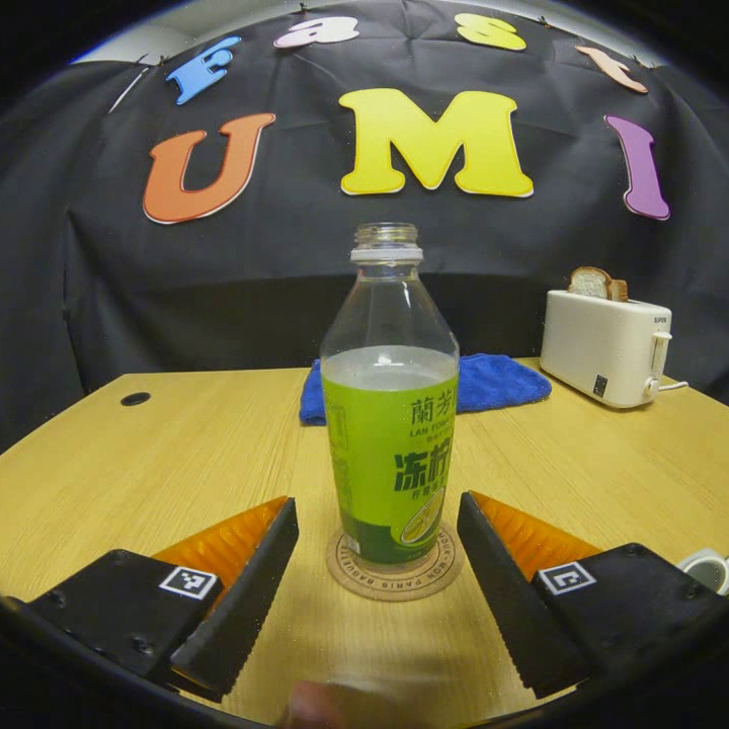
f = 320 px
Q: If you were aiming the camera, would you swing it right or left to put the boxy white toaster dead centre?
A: right
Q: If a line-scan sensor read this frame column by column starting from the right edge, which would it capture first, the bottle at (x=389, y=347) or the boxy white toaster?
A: the boxy white toaster
